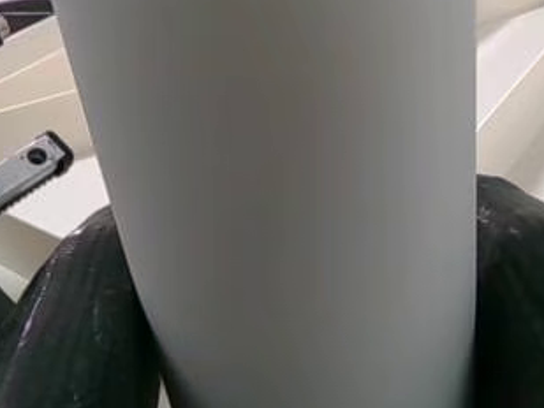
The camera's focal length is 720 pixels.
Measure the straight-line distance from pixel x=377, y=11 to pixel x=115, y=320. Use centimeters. 3.6 cm
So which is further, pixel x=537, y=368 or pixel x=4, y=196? pixel x=4, y=196
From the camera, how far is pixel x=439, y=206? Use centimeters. 6.2 cm
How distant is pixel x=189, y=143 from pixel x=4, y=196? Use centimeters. 15.2 cm
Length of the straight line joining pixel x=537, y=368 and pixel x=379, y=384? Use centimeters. 1.4 cm
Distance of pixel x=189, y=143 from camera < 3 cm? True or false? false
